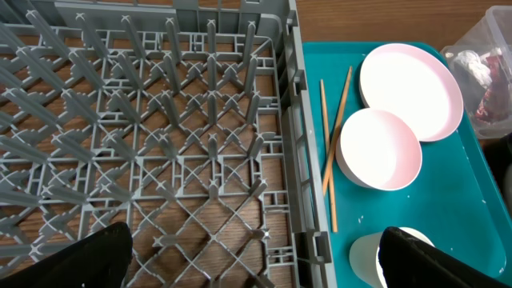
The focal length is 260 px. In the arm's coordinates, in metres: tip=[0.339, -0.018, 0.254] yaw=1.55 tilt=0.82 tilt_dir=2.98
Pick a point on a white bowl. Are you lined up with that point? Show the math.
White bowl: pixel (378, 145)
Going straight down, the gripper lands at: (227, 239)
Offset right in the picture: about 0.220 m
Offset up in the picture: about 0.135 m
Picture right, in the arm's axes = (cos(yaw), sin(yaw)) = (cos(1.55), sin(1.55)) = (0.021, 1.000)
Picture up, in the arm's axes = (-sin(yaw), cos(yaw)) = (-1.000, 0.021)
Move = offset right * picture right + offset up * picture up = 0.220 * (0.021, 1.000) + 0.135 * (-1.000, 0.021) = (-0.130, 0.223) m
New position = tip + move = (0.339, -0.018) + (-0.130, 0.223) = (0.209, 0.205) m
Length of the move = sqrt((-0.130)^2 + 0.223^2) = 0.258 m
Lined up (within 0.02 m)? 0.258 >= 0.02, so no
